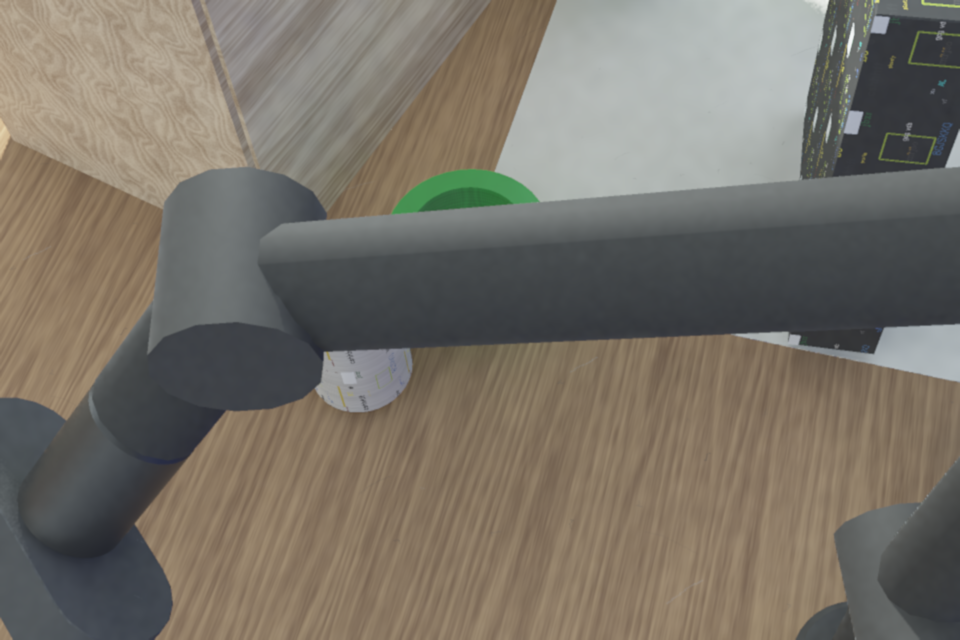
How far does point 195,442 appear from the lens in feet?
1.573

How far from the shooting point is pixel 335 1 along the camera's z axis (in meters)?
0.799

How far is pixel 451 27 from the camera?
96.3 cm

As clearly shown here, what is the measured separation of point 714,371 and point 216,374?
1.456 feet

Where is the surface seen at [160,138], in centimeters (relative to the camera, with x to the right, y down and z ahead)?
(-20.8, -11.8, 82.6)

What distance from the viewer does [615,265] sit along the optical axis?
0.384 m

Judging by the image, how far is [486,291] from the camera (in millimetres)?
400

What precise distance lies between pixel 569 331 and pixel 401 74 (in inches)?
21.93

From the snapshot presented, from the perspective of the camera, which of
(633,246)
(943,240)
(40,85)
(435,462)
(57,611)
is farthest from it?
(40,85)

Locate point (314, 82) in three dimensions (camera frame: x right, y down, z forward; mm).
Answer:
(-106, -153, 816)

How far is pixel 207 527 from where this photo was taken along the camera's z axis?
2.549 feet

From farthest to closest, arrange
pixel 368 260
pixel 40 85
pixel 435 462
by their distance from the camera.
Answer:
pixel 40 85, pixel 435 462, pixel 368 260

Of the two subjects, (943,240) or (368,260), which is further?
(368,260)

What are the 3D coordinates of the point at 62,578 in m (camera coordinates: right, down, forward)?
(-0.164, 0.101, 0.497)

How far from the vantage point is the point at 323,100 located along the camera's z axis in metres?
0.836

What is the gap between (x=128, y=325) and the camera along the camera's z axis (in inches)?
33.92

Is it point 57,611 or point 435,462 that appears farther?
point 435,462

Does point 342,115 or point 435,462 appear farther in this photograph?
point 342,115

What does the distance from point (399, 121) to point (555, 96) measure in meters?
0.118

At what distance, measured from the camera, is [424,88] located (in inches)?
37.83

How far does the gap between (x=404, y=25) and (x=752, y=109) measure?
260mm

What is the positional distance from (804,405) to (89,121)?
510 mm

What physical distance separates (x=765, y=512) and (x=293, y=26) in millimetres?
408
